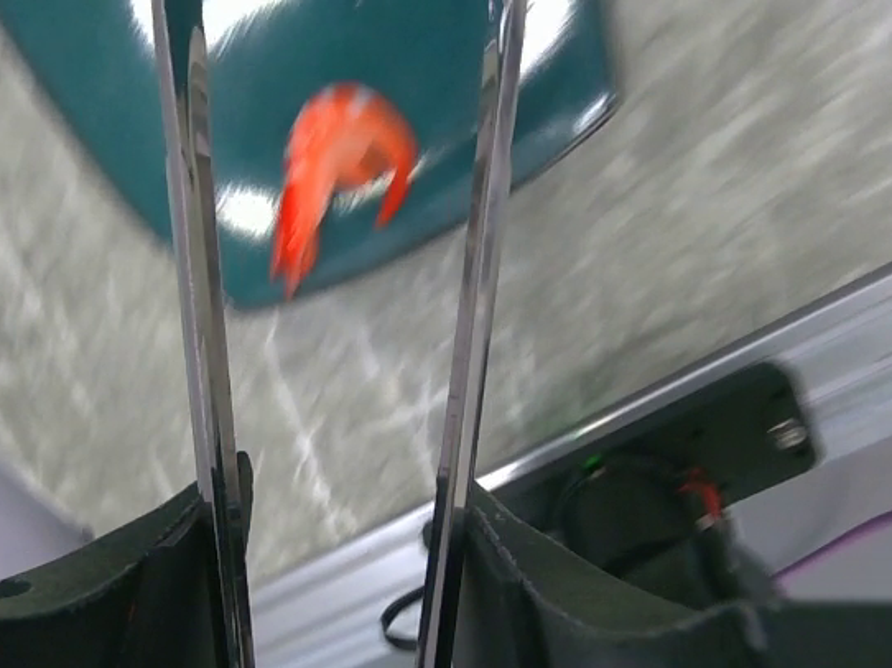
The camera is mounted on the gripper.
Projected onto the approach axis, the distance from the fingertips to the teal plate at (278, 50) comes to 152mm.
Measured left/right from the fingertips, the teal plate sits 27mm left.
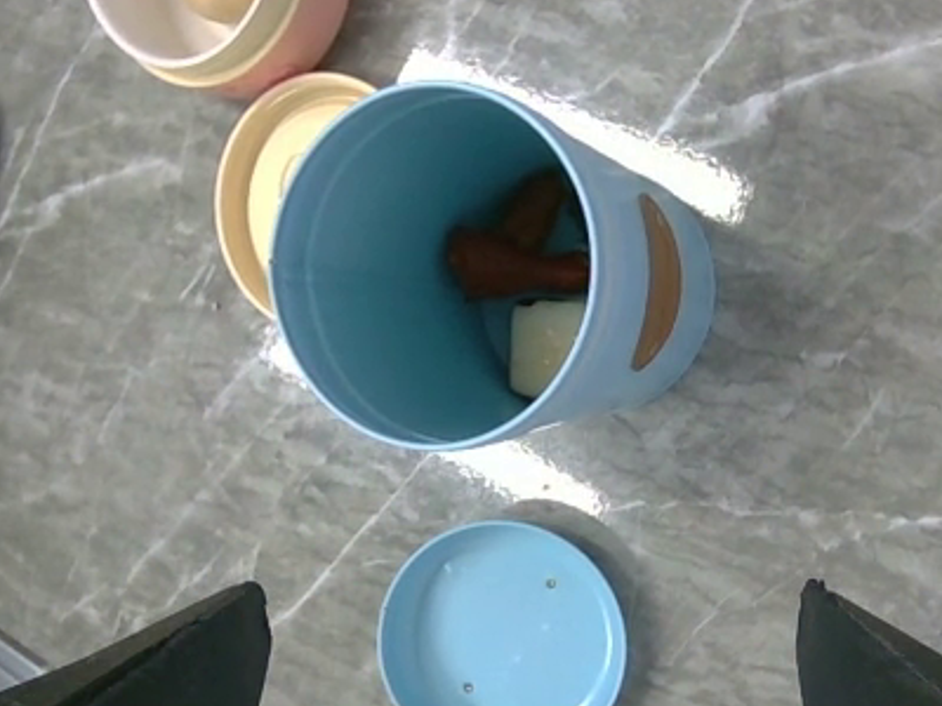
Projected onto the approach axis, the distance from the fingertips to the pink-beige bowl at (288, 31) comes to 323mm.
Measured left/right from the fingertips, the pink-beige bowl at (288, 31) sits 114mm left.
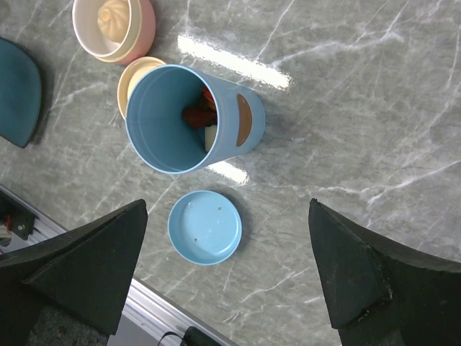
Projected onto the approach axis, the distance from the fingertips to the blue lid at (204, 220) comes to 143mm.
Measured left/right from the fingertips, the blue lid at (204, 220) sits 45mm left.
